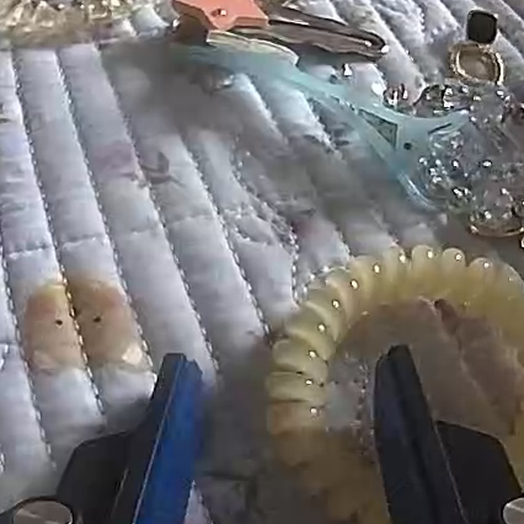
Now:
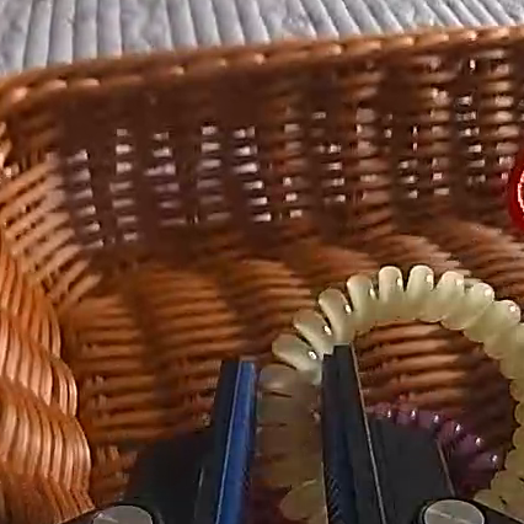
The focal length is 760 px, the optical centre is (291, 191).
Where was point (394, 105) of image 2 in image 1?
out of view
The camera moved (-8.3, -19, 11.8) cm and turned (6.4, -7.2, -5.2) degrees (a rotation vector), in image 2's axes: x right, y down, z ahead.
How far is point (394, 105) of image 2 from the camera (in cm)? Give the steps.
Same point in image 1: out of view, so can't triangulate
Estimated depth: about 21.8 cm
